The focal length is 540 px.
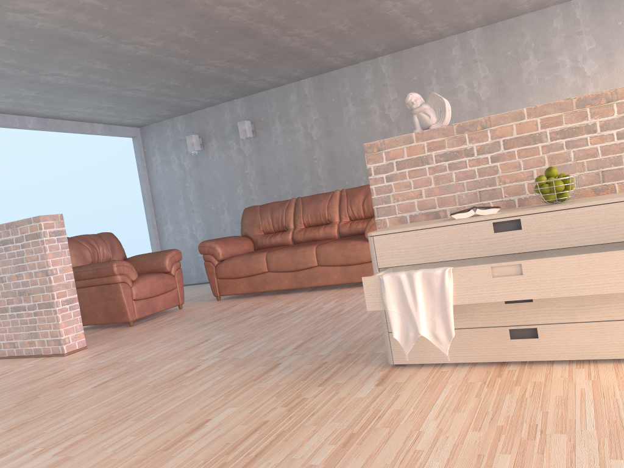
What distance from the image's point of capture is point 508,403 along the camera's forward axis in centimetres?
182

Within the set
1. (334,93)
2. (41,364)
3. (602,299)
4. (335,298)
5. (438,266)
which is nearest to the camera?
(602,299)

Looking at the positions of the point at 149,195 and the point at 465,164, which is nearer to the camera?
the point at 465,164

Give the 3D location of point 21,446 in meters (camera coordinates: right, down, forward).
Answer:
(-1.17, 0.86, 2.18)

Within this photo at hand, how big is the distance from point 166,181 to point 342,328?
5.42 m

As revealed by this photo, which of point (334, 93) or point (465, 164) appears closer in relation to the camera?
point (465, 164)

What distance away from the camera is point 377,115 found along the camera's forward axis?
21.5ft

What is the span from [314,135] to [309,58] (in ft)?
3.71

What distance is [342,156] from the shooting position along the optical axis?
6804 millimetres

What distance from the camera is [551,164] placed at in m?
2.45

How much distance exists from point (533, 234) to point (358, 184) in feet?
15.4

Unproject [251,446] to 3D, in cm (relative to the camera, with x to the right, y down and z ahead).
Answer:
(-20, 71, 181)

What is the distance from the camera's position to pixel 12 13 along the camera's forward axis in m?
3.79

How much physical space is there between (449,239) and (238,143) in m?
5.60

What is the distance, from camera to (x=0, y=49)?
14.3 feet

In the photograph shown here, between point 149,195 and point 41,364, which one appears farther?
point 149,195

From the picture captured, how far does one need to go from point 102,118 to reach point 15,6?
3.62 meters

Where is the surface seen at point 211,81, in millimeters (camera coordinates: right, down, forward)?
(-1176, -1783, 6338)

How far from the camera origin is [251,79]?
21.4 ft

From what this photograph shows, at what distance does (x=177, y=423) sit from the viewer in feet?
7.05

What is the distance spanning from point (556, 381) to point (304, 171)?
538 centimetres

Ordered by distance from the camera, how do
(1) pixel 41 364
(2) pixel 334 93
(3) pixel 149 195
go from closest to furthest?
1. (1) pixel 41 364
2. (2) pixel 334 93
3. (3) pixel 149 195

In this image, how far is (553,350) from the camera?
6.90ft
